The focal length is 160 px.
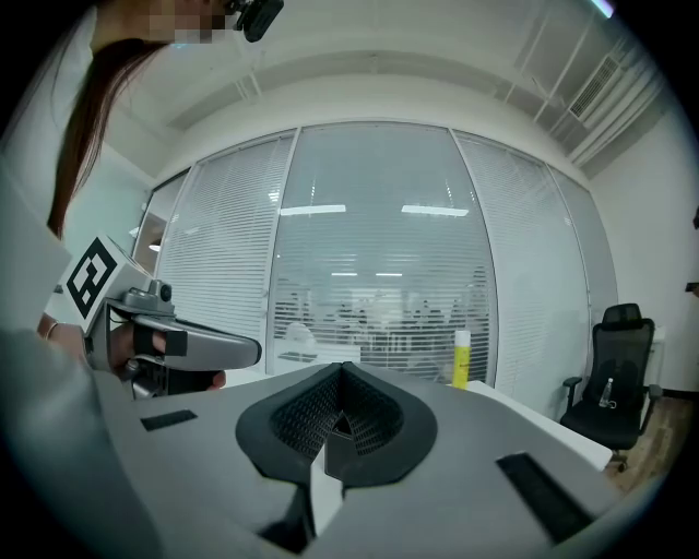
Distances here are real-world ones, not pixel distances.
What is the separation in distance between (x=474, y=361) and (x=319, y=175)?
1202 mm

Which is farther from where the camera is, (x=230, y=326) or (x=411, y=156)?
(x=411, y=156)

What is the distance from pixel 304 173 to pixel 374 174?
0.394 m

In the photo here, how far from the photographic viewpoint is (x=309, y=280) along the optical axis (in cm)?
70.7

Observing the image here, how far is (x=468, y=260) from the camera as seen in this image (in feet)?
2.157

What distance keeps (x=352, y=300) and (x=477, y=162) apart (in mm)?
1159

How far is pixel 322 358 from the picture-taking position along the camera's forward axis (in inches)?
25.15

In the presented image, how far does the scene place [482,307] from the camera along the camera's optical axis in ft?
2.012

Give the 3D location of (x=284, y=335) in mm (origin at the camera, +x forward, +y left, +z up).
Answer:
(670, 283, -245)

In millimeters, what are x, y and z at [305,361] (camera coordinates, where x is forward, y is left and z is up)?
(641, 187, -349)

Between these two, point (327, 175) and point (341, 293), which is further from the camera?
point (327, 175)

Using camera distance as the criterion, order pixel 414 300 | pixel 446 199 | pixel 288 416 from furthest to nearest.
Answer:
pixel 446 199 > pixel 414 300 > pixel 288 416

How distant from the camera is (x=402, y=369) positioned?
1.981 ft

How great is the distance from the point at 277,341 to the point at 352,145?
45.25 inches

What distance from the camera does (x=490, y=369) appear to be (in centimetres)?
55.7

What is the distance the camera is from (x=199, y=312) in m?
0.728

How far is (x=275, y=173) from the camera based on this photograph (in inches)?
33.54

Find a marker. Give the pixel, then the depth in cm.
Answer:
(460, 359), 48.0 cm
